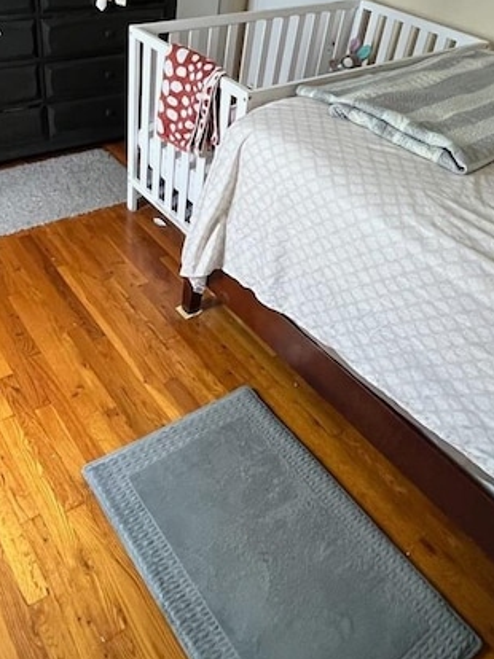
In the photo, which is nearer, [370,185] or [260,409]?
[370,185]

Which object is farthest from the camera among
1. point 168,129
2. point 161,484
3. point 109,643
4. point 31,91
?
point 31,91

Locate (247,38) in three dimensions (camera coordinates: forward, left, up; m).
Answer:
(2.37, 0.00, 1.23)

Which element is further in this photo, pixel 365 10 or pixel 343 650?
pixel 365 10

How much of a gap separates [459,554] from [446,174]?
925mm

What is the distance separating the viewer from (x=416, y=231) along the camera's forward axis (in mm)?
1281

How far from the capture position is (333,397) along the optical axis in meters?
1.65

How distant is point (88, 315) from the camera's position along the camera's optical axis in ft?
6.58

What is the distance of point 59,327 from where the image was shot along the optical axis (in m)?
1.95

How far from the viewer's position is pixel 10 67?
227cm

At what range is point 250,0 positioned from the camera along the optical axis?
11.2ft

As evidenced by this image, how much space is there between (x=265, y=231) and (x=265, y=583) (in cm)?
84

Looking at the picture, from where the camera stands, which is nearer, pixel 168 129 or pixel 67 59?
pixel 168 129

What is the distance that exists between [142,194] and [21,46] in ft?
2.58

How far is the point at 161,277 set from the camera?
2.20m

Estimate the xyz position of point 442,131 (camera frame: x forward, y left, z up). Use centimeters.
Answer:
(150, -49, 51)

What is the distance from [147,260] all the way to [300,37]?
1231 mm

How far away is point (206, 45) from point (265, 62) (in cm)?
31

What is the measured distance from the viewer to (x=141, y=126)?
2.19 m

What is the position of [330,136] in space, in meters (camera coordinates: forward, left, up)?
(1.50, -0.21, 0.50)

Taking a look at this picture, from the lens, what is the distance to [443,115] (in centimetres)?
158

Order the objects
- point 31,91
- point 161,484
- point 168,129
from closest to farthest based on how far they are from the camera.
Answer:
point 161,484 < point 168,129 < point 31,91

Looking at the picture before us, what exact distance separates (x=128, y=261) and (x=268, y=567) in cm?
122
